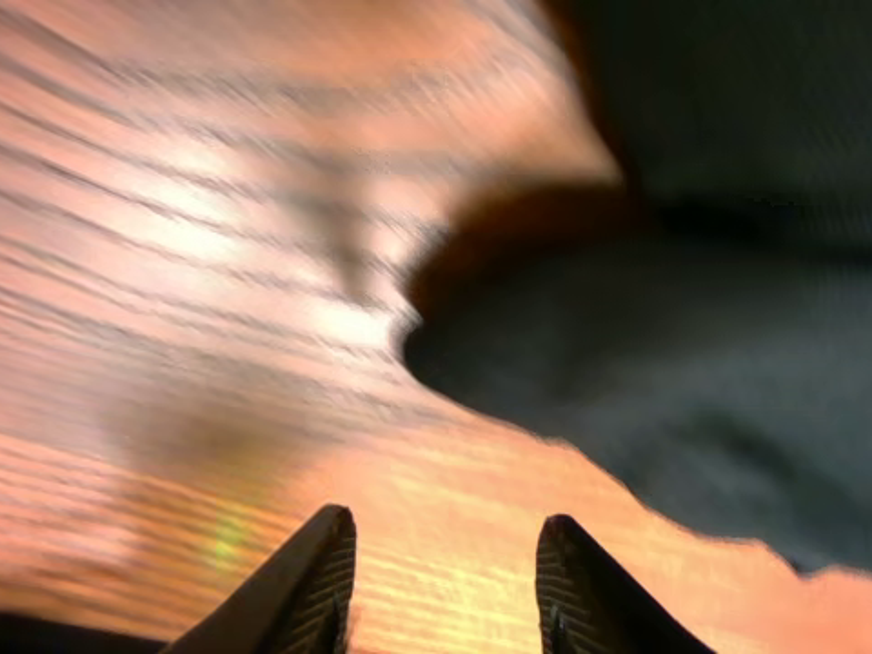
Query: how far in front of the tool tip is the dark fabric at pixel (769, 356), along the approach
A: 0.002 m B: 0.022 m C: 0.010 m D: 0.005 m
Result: B
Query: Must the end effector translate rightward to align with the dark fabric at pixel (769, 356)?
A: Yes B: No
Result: A
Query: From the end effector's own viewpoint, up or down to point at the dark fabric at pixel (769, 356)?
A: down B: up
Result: B
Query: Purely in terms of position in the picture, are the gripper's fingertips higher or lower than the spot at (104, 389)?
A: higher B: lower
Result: B
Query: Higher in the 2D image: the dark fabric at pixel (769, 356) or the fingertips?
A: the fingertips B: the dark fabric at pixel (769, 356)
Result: B
